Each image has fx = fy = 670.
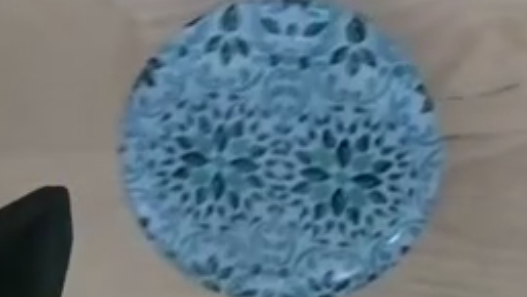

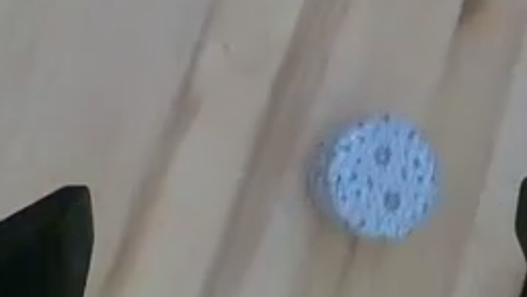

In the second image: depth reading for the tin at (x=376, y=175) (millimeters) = 329
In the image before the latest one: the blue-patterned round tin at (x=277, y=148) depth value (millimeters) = 127
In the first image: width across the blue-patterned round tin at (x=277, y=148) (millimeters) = 61
